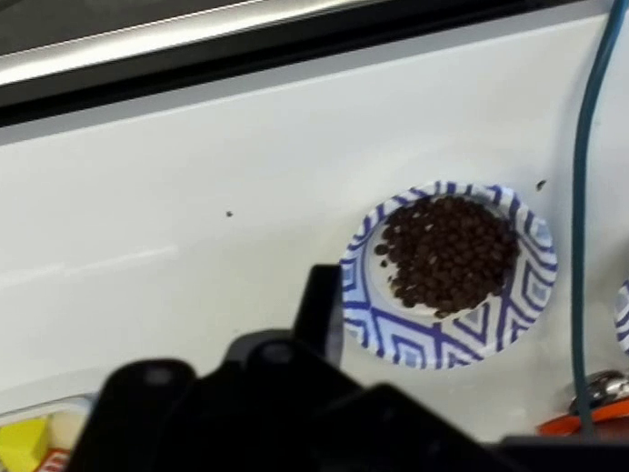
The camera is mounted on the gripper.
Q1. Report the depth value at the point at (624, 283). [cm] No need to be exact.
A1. Approximately 48 cm

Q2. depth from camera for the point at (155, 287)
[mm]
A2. Approximately 480 mm

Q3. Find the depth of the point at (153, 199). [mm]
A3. Approximately 447 mm

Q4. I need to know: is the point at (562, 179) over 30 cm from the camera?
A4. Yes

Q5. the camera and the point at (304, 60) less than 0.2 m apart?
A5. No

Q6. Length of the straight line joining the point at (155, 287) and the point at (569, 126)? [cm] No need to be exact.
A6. Approximately 30 cm

